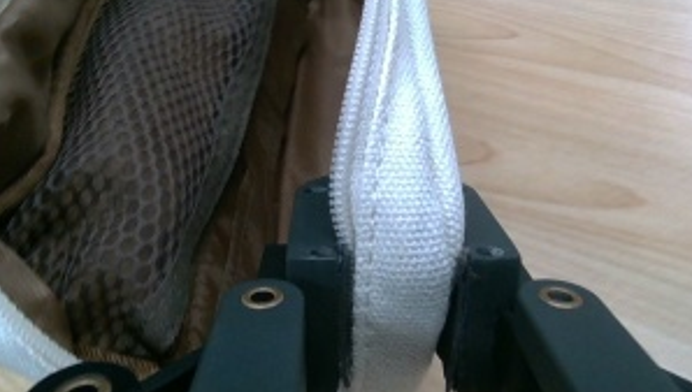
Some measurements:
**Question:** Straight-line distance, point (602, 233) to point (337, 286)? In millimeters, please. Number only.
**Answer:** 116

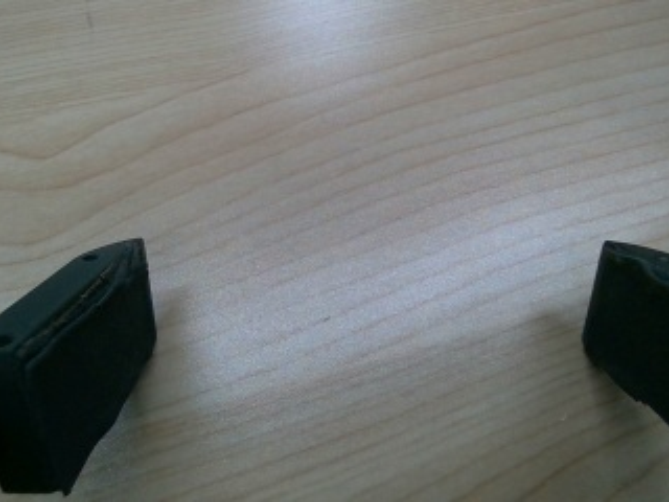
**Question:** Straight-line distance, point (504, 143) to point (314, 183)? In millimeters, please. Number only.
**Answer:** 51

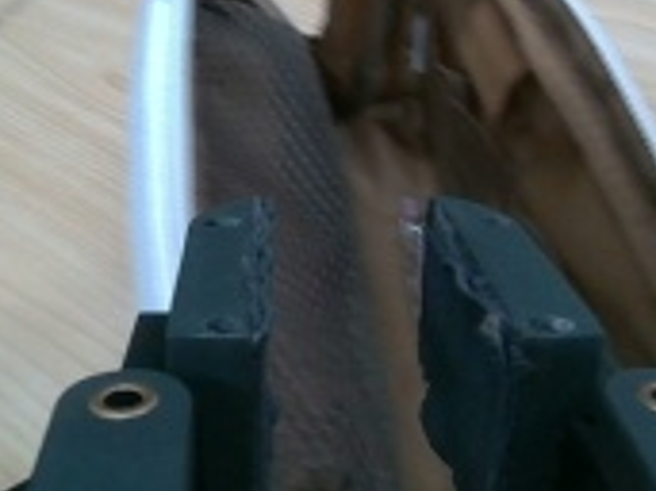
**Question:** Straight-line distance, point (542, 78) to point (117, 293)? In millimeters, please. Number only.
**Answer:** 165

